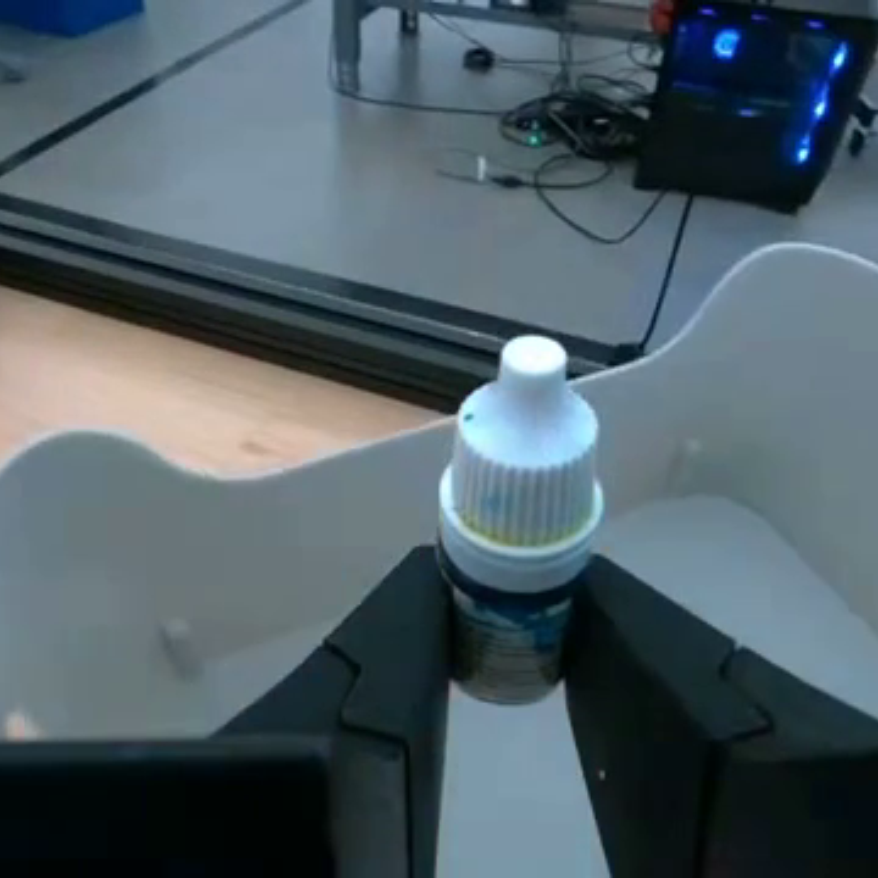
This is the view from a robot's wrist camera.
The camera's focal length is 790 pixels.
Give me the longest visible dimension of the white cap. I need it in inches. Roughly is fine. Approximately 1 inch
